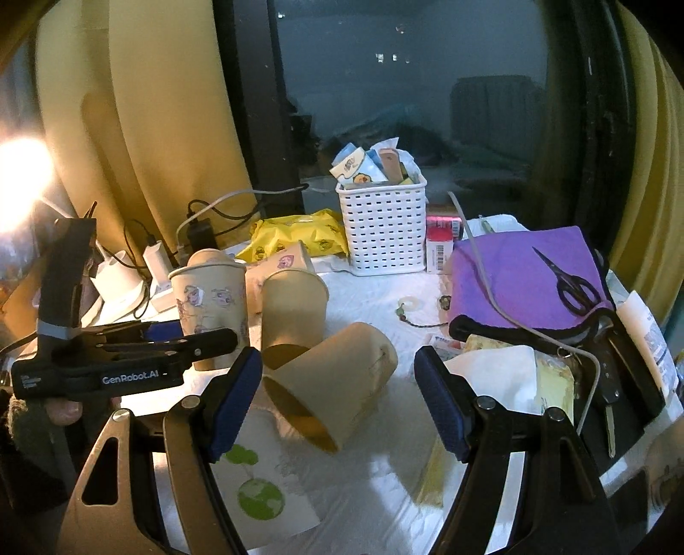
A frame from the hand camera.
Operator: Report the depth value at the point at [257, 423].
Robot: 5.4 inches
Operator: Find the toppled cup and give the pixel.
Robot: [329, 384]
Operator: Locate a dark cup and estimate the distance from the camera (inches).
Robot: dark cup not found
